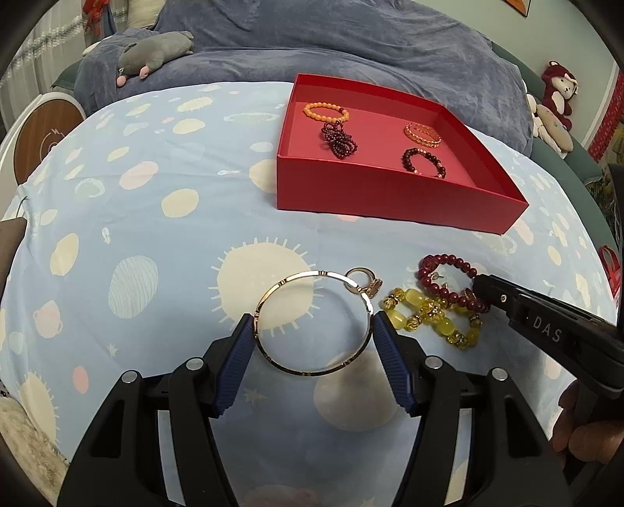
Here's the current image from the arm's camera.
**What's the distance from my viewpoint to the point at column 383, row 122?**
30.4 cm.

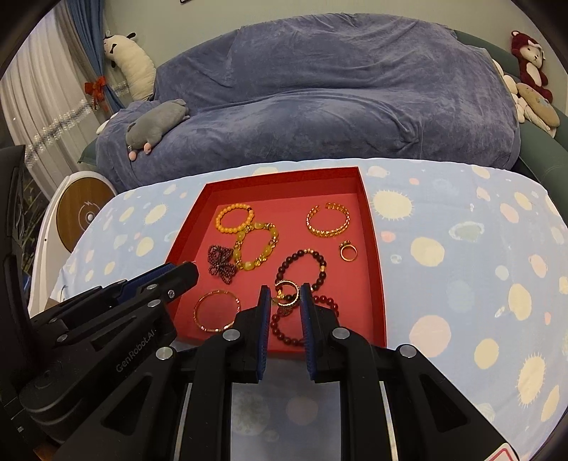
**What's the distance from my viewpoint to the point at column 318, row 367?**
6.4 cm.

